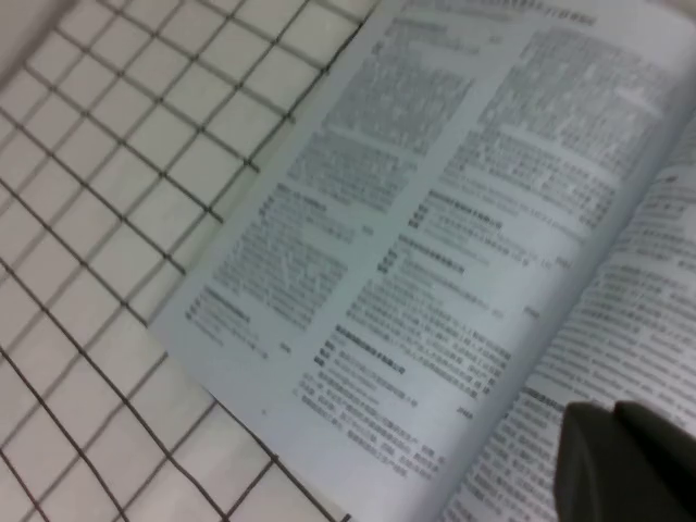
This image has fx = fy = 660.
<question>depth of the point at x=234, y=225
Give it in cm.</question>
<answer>About 41.0cm from the camera.</answer>
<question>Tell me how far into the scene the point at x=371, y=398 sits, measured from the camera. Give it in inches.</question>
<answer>Estimated at 13.5in.</answer>
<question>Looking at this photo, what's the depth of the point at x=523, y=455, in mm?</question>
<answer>Approximately 299mm.</answer>
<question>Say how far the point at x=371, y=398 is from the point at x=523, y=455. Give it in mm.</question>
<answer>They're about 81mm apart.</answer>
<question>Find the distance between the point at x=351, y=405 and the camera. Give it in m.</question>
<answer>Looks like 0.344m.</answer>
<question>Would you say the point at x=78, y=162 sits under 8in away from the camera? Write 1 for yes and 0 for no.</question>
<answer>0</answer>
